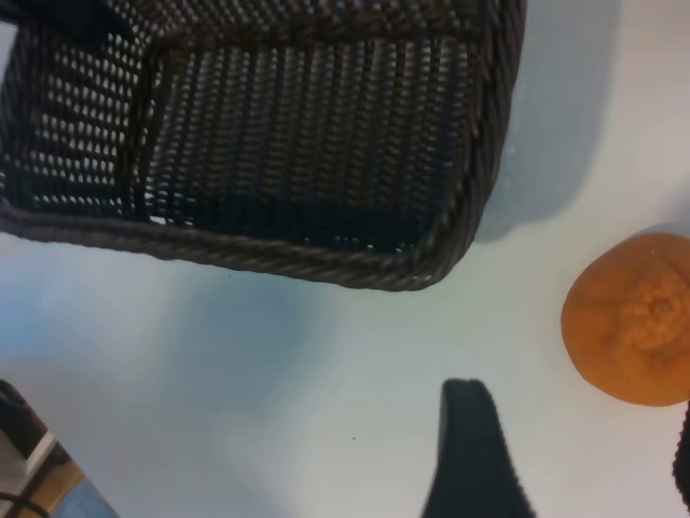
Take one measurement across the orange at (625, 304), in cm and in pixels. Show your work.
Real span ~ 8.3 cm
Endpoints: (625, 241), (625, 400)
Span in the image = 400 - 241 = 159 px
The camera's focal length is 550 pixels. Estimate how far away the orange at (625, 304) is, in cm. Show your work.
Depth = focal length * real span / span in the image = 550 * 8.3 / 159 = 28.7 cm
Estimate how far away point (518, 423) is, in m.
0.34
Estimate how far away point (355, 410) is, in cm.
37.4
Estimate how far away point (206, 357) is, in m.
0.42
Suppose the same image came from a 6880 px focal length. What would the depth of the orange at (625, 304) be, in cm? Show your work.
Depth = focal length * real span / span in the image = 6880 * 8.3 / 159 = 359.1 cm
